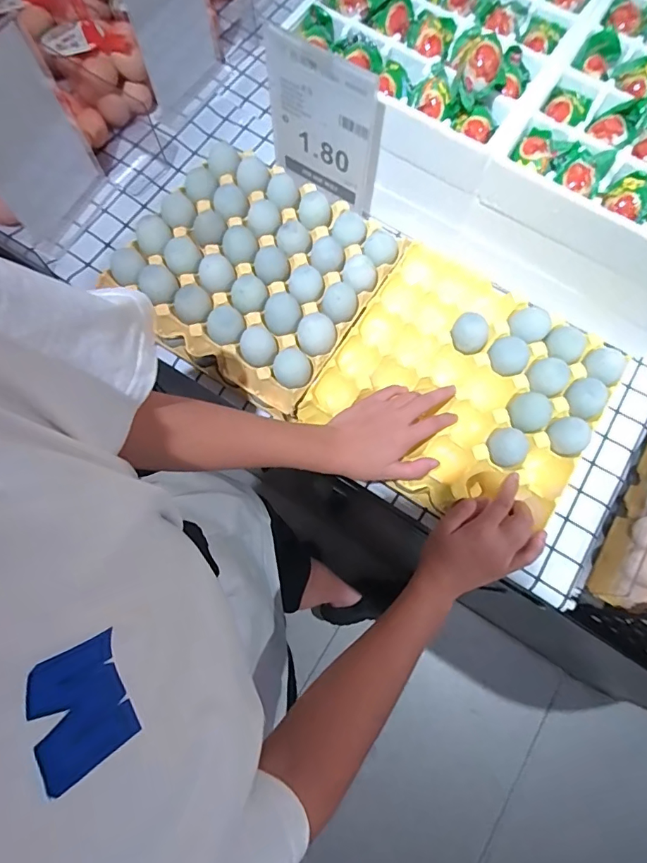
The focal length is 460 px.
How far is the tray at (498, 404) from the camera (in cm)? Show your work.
Edges: (346, 335), (577, 462)
Real size ≈ 30.8 cm
Size in pixels = √((577 − 346)² + (462 − 335)²) = 264 px
Depth = focal length × real size ÷ size in pixels = 460 × 30.8 ÷ 264 = 53.7 cm
